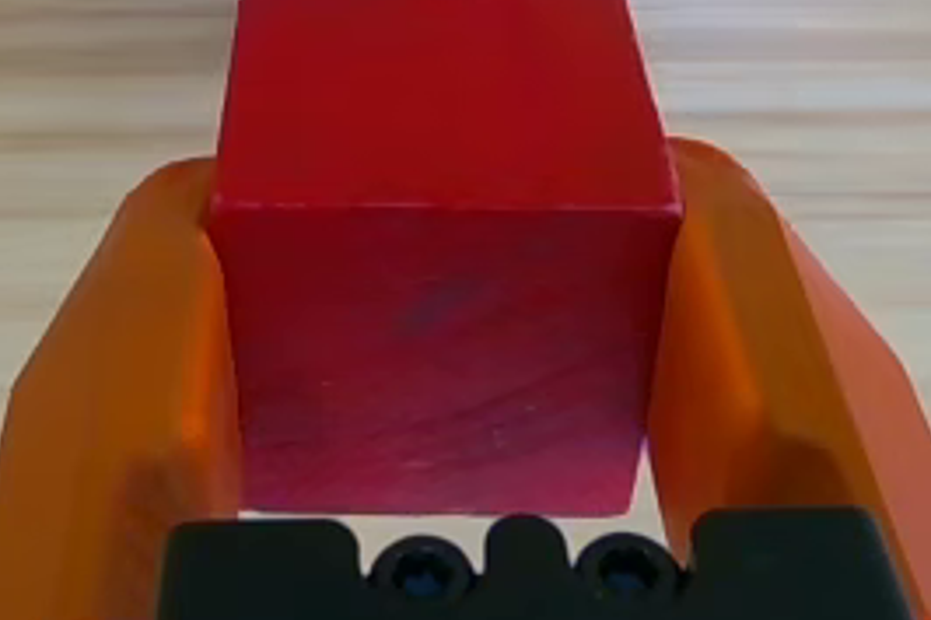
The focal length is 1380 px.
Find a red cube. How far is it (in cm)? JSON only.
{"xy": [439, 285], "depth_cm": 11.9}
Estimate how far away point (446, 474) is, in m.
0.133
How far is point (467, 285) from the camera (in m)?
0.119
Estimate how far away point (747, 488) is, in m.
0.100
